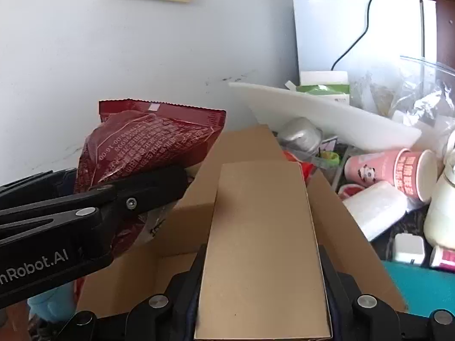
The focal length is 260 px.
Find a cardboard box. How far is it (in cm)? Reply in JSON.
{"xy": [262, 311], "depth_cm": 7.9}
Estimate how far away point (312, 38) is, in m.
0.828
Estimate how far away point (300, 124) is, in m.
0.511
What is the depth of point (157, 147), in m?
0.109
